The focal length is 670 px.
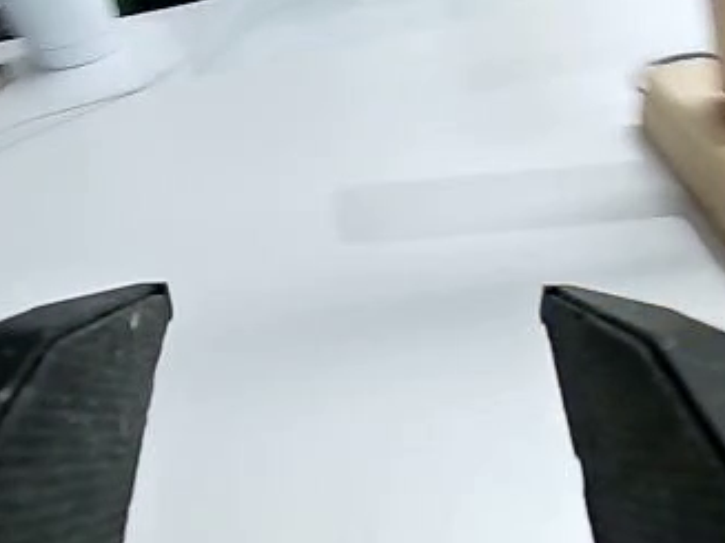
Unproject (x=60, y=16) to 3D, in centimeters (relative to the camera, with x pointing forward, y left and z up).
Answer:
(46.4, 21.2, 17.9)

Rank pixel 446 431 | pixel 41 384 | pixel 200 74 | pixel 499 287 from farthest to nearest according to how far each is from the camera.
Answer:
pixel 200 74 → pixel 499 287 → pixel 446 431 → pixel 41 384

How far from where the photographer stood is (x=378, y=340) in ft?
0.69

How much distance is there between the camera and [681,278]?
0.21 metres

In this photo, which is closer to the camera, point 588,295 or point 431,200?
point 588,295

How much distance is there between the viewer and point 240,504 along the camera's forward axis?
0.17 meters

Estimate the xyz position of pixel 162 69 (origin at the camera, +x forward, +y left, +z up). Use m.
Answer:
(0.446, 0.135, 0.136)

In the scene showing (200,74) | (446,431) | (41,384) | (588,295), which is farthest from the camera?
(200,74)

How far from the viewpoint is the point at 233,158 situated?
0.33 meters

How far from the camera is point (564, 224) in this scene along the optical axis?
242 millimetres

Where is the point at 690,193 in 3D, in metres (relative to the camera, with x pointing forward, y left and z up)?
(0.245, -0.118, 0.028)

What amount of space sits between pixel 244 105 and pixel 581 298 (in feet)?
1.04

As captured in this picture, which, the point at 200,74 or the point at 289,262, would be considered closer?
the point at 289,262

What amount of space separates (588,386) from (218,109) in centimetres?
33.2

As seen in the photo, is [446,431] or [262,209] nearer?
[446,431]

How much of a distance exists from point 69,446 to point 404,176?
231 mm

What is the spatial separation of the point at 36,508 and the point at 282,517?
0.369ft

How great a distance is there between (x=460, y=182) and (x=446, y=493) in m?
0.14

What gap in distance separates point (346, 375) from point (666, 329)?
0.14 metres

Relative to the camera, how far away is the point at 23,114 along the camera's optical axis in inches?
16.66

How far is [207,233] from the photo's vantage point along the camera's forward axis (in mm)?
277

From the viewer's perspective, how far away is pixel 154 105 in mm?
398

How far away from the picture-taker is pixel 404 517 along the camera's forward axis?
0.16 m
